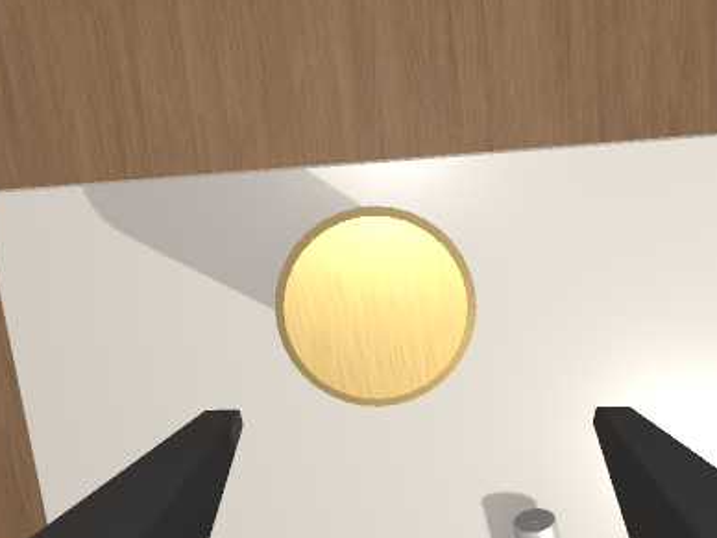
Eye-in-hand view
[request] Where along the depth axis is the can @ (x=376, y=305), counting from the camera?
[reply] 17.6 cm
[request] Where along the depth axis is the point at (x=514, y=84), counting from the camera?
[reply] 119.7 cm
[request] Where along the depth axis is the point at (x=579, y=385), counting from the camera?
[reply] 27.7 cm
